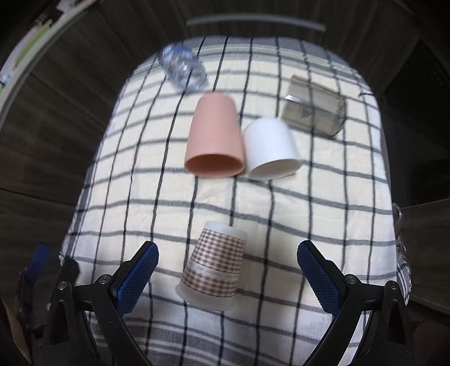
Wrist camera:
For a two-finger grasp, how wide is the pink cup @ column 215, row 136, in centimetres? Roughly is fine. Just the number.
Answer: 6
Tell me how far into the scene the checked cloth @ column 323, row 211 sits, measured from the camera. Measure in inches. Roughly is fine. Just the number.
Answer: 8
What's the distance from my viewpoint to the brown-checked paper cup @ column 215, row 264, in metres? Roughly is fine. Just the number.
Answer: 0.16
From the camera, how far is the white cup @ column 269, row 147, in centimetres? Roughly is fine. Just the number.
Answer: 17
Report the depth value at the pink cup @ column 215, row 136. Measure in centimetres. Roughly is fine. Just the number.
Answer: 18
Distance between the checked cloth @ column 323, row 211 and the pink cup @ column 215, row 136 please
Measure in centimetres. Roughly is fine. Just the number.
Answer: 17
